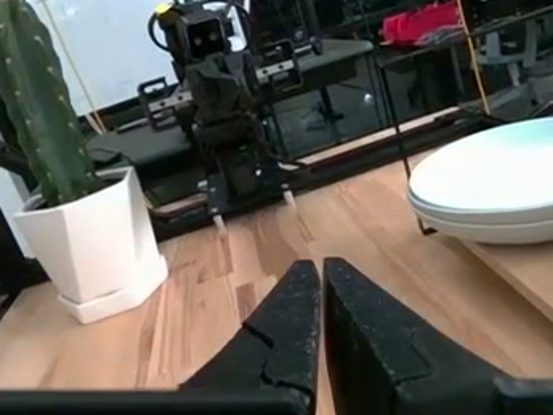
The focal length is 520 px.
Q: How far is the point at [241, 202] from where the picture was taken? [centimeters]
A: 75 cm
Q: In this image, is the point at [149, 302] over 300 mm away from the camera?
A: Yes
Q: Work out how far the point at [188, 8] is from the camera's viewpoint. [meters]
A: 0.60 m
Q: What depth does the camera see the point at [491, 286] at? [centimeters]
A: 42 cm
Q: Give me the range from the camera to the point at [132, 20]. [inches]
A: 130 in
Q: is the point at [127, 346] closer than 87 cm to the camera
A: Yes
